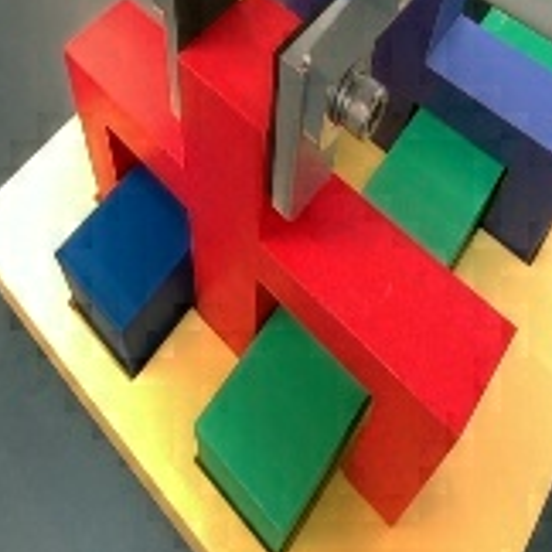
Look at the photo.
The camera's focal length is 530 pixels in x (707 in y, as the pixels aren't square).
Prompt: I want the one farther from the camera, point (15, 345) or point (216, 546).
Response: point (15, 345)

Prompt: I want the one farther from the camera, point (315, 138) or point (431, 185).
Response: point (431, 185)

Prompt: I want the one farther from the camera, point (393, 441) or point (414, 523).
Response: point (414, 523)

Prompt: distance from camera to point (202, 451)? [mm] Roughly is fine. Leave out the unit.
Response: 171

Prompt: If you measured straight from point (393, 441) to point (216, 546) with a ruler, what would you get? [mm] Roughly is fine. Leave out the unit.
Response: 67

